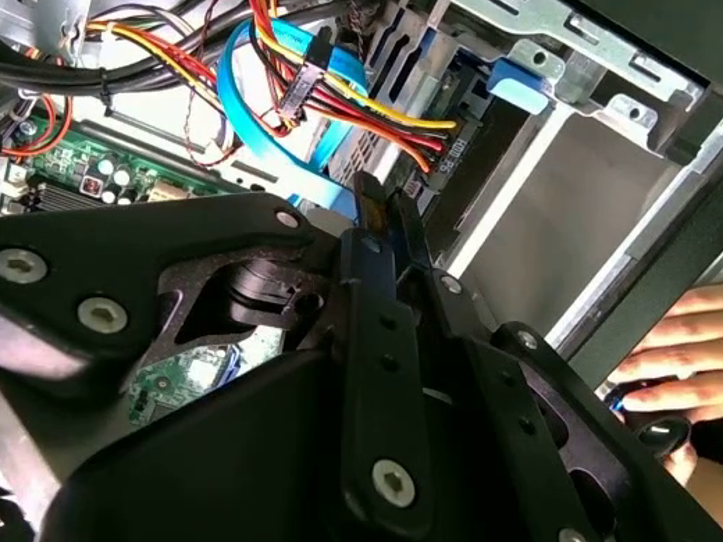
I'm trying to tell which is farther from the camera, point 161,70 or point 111,280.
point 161,70
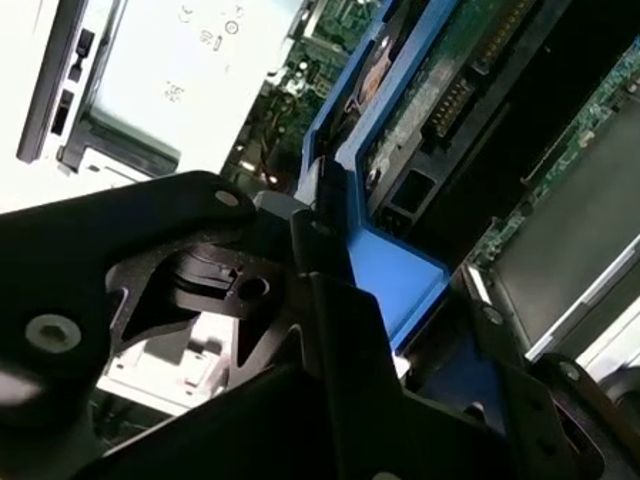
I'm trying to tell which is farther from the camera, point 570,74 or point 153,359.
point 153,359
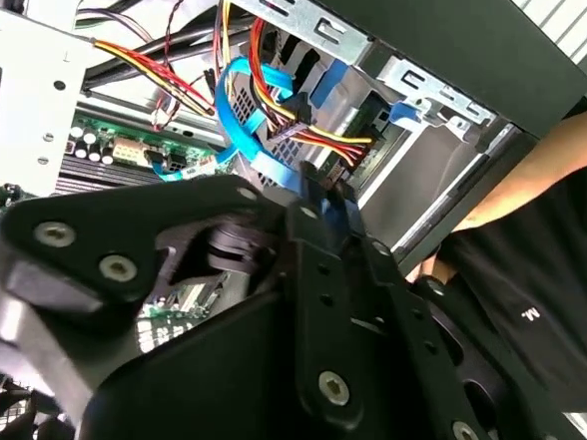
I'm trying to tell which is farther from the camera, point 365,7 or point 497,17.
point 497,17
